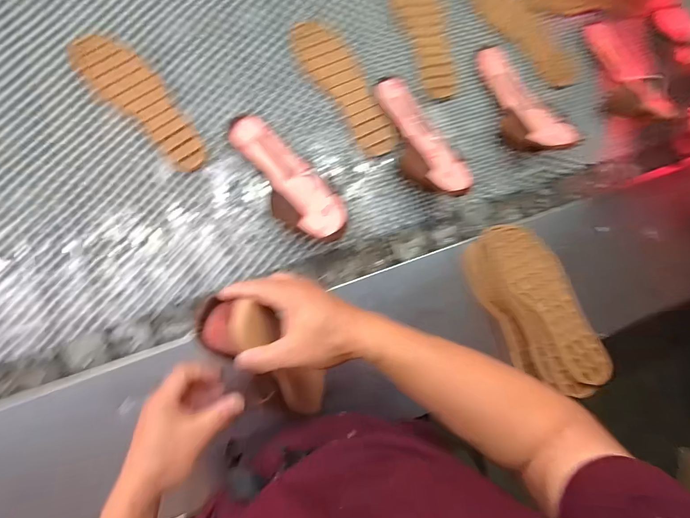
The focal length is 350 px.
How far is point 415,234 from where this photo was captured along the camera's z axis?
1.998 ft

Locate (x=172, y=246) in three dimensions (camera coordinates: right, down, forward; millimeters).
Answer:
(-269, -19, 533)

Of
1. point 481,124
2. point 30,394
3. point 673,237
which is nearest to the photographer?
point 30,394

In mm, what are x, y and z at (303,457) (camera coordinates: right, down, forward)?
(-41, 191, 340)

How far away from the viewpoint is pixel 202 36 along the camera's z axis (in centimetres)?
55.0

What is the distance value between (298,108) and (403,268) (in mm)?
318

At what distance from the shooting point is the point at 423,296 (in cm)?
60.0

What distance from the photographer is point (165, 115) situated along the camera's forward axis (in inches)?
20.85

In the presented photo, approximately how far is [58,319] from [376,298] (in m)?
0.475

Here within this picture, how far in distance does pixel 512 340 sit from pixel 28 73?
0.864 meters

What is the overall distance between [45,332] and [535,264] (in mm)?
729

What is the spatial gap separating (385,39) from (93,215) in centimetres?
56.7

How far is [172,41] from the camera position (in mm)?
540

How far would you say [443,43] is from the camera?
655 mm

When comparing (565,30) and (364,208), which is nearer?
(364,208)

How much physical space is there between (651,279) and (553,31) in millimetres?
615

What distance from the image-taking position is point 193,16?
547 mm

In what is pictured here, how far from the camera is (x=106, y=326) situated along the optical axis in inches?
19.45

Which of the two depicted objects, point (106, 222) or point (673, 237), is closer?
point (106, 222)

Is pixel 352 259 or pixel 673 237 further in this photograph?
pixel 673 237

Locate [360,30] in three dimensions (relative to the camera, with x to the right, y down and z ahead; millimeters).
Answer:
(26, -404, 614)

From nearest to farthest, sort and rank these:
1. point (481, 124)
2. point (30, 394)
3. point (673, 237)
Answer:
point (30, 394)
point (481, 124)
point (673, 237)

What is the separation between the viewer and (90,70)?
0.508m
